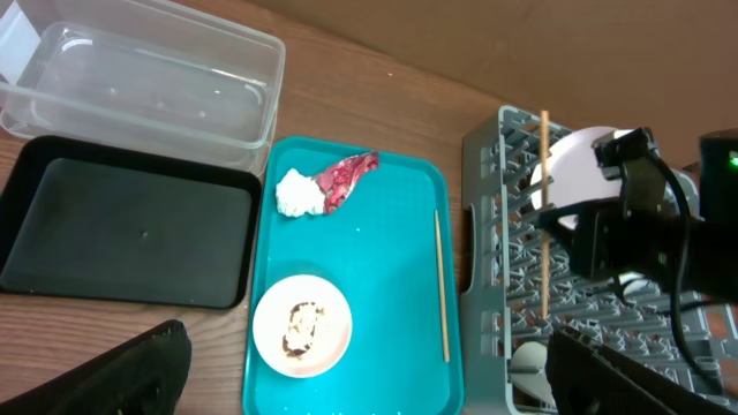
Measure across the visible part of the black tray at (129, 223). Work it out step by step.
True span ≈ 18.3 cm
Edge pixels: (118, 299), (136, 152)
Apparent span = sqrt((136 - 118)^2 + (299 - 152)^2) = 148 px
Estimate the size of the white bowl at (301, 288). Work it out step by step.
True span ≈ 12.2 cm
Edge pixels: (266, 362), (338, 290)
Apparent span = sqrt((338 - 266)^2 + (362 - 290)^2) = 102 px
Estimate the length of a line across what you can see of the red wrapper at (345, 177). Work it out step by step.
True span ≈ 4.5 cm
Edge pixels: (333, 165), (354, 186)
Apparent span = sqrt((354 - 333)^2 + (186 - 165)^2) = 30 px
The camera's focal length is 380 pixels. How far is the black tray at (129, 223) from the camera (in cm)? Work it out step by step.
Distance from the camera = focal length * true span / apparent span = 380 * 18.3 / 148 = 47.0 cm
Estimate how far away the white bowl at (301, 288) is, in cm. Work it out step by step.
Distance from the camera = focal length * true span / apparent span = 380 * 12.2 / 102 = 45.5 cm
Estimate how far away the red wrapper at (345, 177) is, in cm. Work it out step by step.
Distance from the camera = focal length * true span / apparent span = 380 * 4.5 / 30 = 57.0 cm
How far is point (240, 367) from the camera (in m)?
0.454
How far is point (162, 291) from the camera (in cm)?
45.4
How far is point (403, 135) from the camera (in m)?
0.680
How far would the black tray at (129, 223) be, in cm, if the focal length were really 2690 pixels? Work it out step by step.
Distance from the camera = focal length * true span / apparent span = 2690 * 18.3 / 148 = 332.6 cm
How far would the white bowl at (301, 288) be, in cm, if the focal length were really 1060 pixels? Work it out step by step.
Distance from the camera = focal length * true span / apparent span = 1060 * 12.2 / 102 = 126.8 cm
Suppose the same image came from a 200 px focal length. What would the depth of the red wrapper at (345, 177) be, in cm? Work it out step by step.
Distance from the camera = focal length * true span / apparent span = 200 * 4.5 / 30 = 30.0 cm
